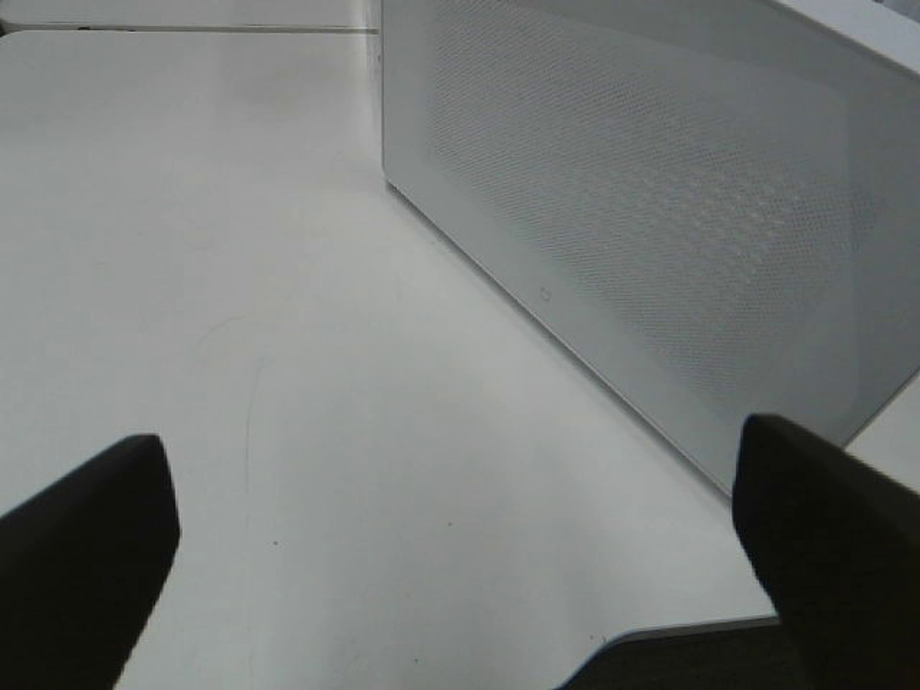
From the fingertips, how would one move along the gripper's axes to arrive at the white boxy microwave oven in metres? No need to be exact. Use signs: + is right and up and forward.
[+0.10, +0.02, +0.21]
